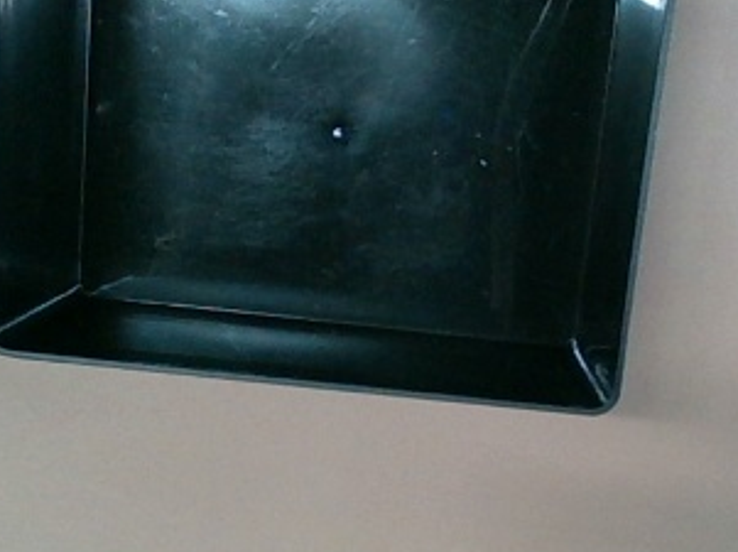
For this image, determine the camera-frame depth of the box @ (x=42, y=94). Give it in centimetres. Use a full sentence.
In this image, the depth of the box @ (x=42, y=94) is roughly 52.2cm.

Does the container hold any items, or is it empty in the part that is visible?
Empty in the visible part

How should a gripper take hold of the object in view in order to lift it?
It should grasp the object firmly by one of its raised side walls and keep it level while lifting.

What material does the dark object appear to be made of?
It appears to be made of smooth, glossy plastic.

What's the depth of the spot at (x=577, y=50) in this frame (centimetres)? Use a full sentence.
The scene depth at the spot at (x=577, y=50) is 53.3cm.

